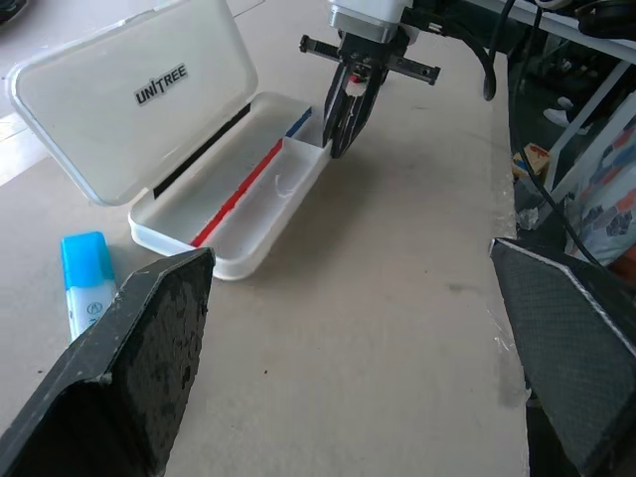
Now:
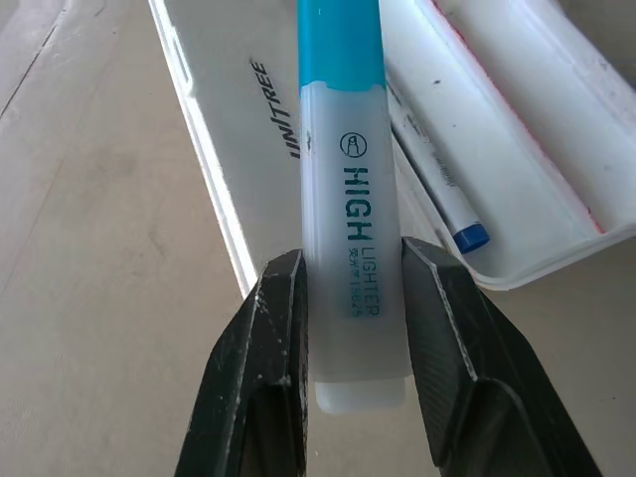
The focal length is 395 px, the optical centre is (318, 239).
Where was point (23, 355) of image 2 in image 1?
out of view
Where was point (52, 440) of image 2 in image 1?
out of view
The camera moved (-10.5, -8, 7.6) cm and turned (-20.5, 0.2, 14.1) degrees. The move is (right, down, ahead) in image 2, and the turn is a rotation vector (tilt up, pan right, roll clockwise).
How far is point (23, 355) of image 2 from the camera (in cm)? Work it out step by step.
Match in image 1: out of view, so can't triangulate
Estimated depth ≈ 13.5 cm
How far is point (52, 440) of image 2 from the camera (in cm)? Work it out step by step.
Match in image 1: out of view, so can't triangulate
Estimated depth ≈ 12.4 cm
